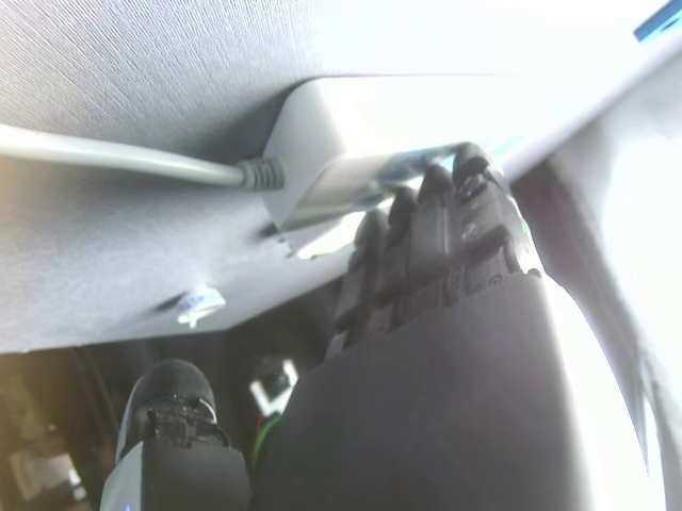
> Is the separation between the spot at 60,227 and the camera under 5.4 centimetres? Return a boolean.
False
> distance from camera to the spot at 132,122? Tell me briefly.
10.1 centimetres from the camera.
> From where this photo was taken, how far away is the spot at 384,35? Answer in a sentence.
The spot at 384,35 sits about 11.8 centimetres away.
> Depth estimate for the spot at 150,127, please. Tell me briefly.
Roughly 10.5 centimetres.
> please estimate depth for the spot at 371,61
Tell me briefly.
12.7 centimetres, roughly.
> From the camera's point of view, which is nearer: the spot at 633,91 or the spot at 286,60? Answer in a sentence.
The spot at 286,60 is nearer the lens.
